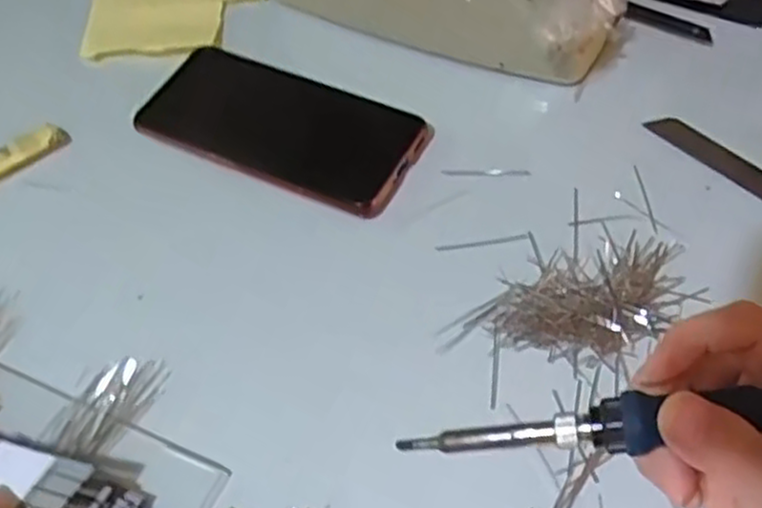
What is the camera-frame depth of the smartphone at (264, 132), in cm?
44.0
